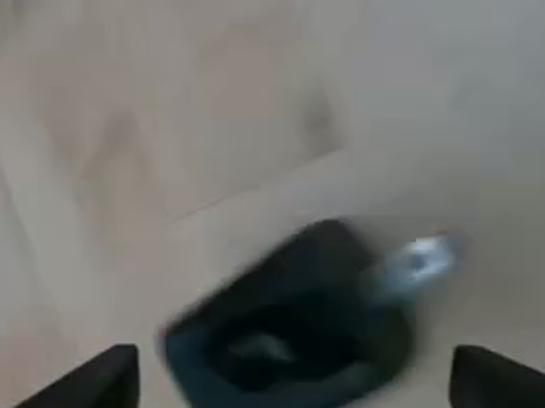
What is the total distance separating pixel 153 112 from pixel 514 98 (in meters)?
0.081

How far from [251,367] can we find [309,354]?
12 millimetres

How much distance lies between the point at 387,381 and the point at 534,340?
33mm

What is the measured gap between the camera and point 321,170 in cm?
13.9

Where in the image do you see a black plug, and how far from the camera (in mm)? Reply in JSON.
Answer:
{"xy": [276, 346], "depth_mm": 114}

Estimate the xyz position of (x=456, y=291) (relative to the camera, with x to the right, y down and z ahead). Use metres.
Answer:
(0.037, 0.018, 0.129)

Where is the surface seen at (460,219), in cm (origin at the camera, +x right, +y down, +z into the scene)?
(3.7, 0.3, 12.8)

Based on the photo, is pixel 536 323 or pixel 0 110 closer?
pixel 536 323

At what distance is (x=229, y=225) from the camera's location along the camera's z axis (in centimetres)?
14.8

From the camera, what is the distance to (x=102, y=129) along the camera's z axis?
0.161 meters

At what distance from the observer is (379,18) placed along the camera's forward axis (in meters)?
0.132

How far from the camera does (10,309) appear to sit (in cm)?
17.9

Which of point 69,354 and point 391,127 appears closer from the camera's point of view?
point 391,127

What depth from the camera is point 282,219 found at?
0.469 ft

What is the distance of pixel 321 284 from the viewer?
111 millimetres

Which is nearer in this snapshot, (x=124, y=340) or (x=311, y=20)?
(x=311, y=20)

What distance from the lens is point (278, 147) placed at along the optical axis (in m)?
0.142
